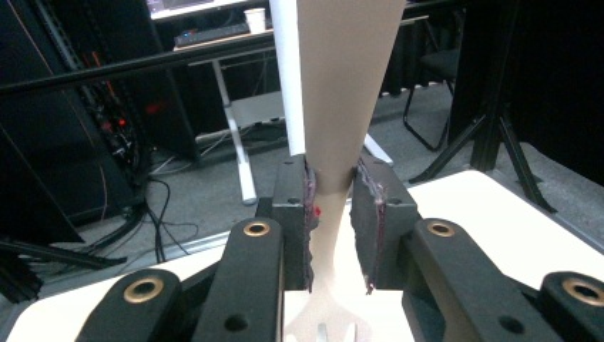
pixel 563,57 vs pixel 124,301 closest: pixel 124,301
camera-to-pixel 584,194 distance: 1.32 metres
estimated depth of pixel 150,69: 0.87 metres
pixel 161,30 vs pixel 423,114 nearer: pixel 161,30
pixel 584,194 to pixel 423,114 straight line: 0.98 metres
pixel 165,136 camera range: 1.78 metres
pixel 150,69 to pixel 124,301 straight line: 0.96 metres
